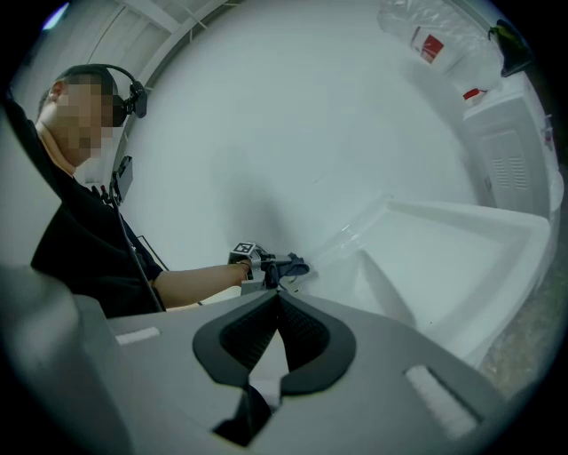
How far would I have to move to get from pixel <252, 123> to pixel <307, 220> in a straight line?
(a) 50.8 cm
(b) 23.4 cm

a

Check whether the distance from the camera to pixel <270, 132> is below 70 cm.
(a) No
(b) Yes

b

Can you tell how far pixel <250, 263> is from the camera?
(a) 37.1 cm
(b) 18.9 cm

a

